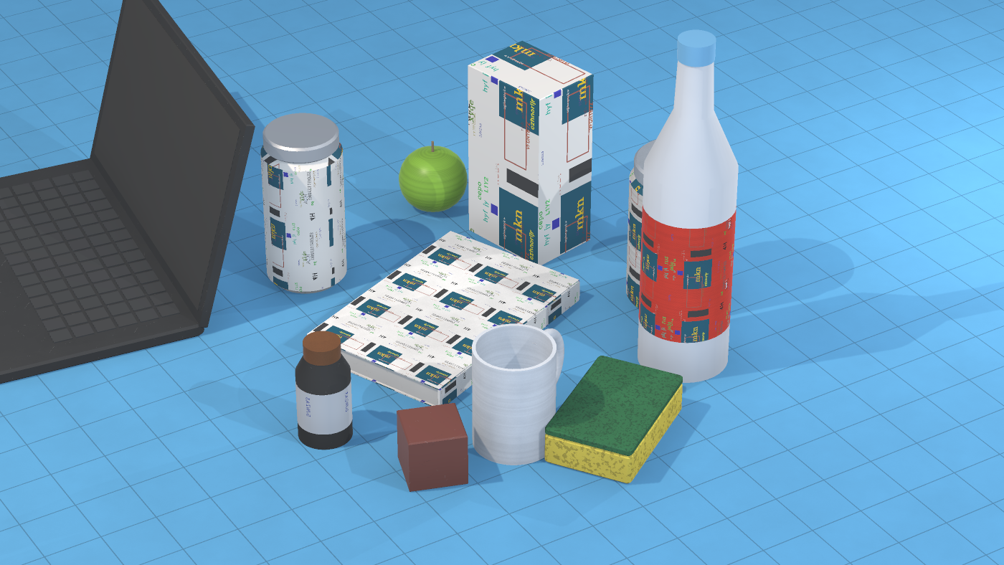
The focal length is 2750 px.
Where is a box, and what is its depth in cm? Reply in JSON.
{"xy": [530, 152], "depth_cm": 237.3}
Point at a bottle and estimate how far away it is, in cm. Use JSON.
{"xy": [323, 393], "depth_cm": 217.0}
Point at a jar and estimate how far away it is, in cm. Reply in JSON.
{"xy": [303, 203], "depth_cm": 233.6}
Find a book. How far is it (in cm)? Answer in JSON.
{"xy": [444, 315], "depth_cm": 232.6}
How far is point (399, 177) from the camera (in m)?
2.50
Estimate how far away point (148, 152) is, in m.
2.44
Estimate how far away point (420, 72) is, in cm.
273.3
